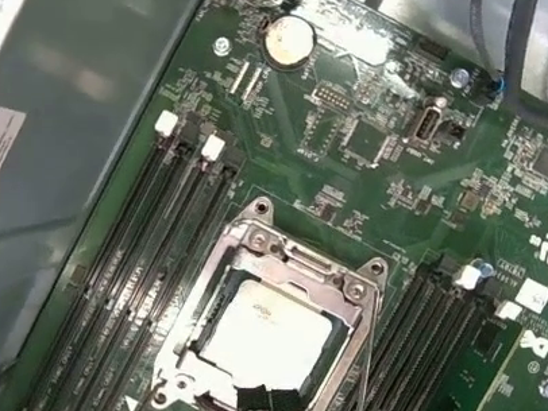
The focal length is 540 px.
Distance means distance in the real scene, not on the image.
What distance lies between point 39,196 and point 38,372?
4.15 inches

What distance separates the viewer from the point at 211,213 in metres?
0.228

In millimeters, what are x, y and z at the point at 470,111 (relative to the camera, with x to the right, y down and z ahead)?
(85, -41, 237)

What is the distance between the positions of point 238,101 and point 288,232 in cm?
6.1

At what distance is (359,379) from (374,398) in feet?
0.035

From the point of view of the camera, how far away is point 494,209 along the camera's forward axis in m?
0.239

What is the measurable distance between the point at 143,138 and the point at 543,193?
17.6 centimetres

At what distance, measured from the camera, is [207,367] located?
22.7cm

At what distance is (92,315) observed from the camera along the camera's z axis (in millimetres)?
227

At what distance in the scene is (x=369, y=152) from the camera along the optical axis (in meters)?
0.235

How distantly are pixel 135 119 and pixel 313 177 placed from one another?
0.080m

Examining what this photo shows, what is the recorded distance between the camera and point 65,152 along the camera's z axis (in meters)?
0.164

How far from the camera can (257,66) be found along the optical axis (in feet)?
0.753

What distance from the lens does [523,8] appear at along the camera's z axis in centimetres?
17.6

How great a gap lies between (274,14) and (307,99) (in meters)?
0.038

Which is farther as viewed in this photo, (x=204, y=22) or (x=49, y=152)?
(x=204, y=22)

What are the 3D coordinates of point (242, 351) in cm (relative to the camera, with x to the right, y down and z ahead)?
(-1.4, 6.2, 22.7)

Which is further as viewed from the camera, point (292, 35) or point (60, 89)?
point (292, 35)

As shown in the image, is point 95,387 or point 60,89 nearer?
point 60,89

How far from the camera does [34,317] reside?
0.228 meters

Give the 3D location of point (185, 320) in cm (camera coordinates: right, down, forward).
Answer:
(-3.9, 5.0, 23.1)
